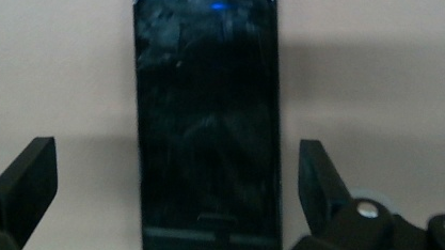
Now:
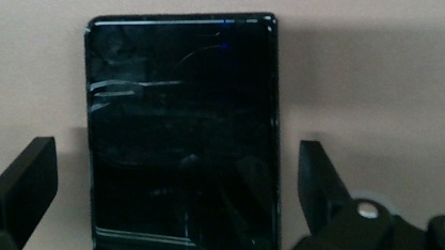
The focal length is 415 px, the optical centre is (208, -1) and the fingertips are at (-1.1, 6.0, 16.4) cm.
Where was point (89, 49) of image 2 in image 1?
[136, 16]
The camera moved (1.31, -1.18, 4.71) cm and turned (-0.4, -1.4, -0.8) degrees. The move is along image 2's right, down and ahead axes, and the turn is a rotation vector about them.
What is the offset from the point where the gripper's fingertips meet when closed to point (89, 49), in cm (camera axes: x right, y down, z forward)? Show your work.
Match in image 1: (136, 16)
Lens distortion: small
With the camera's turn undone = (136, 16) rotated by (0.4, 1.4, 0.8) degrees = (146, 12)
Disparity in x = 146 - 89 = 57 px
Pixels from centre = 146 - 208 = -62 px
Depth = (focal length × move right - pixels from centre × move ahead) / disparity = (415 × 1.31 - (-62) × 4.71) / 57 = (543.65 - (-292.02)) / 57 = 835.67 / 57 = 14.7 cm
Right of the camera = (x - centre x) × depth / focal length = (89 - 208) × 14.7 / 415 = -4.2 cm
Down from the camera = (y - centre y) × depth / focal length = (49 - (-1)) × 14.7 / 415 = 1.8 cm
From the fingertips = (right, down, depth) - fingertips = (-4.2, 1.8, 14.7) - (-1.1, 6.0, 16.4) = (-3.1, -4.2, -1.7) cm
Would the fingertips close on that exact spot? no
